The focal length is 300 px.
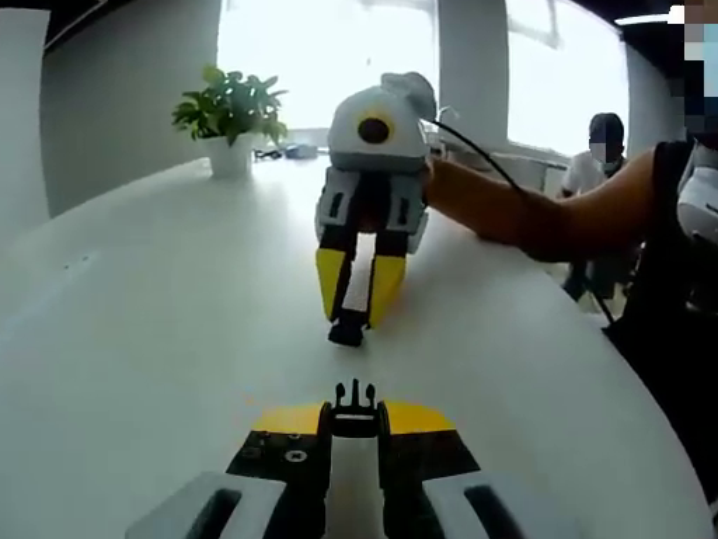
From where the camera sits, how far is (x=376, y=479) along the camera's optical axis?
0.367ft

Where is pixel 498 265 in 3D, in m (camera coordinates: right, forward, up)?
(0.157, 0.309, 0.003)

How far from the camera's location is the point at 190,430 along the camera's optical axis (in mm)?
124

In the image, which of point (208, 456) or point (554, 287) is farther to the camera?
point (554, 287)

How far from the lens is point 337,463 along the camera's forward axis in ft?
0.390

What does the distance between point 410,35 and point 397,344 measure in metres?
2.459

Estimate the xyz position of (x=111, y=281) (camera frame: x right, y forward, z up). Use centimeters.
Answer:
(-27.9, 24.9, -1.5)

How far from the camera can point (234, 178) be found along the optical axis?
2.472 ft

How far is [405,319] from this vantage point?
22.3cm

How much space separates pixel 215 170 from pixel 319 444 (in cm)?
91.3

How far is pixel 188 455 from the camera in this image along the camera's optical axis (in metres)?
0.110

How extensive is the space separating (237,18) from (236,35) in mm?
166

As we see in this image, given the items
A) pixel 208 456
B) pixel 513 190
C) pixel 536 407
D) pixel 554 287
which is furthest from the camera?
pixel 513 190

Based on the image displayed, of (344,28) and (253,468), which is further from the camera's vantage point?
(344,28)

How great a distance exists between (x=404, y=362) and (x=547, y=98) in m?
2.795

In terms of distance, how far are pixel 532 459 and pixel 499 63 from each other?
258.3 cm

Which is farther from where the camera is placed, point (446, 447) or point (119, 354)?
point (119, 354)

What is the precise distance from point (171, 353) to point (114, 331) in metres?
0.073

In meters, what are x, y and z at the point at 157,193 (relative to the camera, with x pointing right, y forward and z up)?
(-0.554, 0.663, 0.210)

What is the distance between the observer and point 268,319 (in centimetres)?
21.8

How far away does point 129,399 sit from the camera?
130 mm

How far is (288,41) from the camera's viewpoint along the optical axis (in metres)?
1.737

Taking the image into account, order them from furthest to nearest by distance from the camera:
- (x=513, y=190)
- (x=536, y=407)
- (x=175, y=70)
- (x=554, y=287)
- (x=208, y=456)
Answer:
(x=175, y=70) > (x=513, y=190) > (x=554, y=287) > (x=536, y=407) > (x=208, y=456)
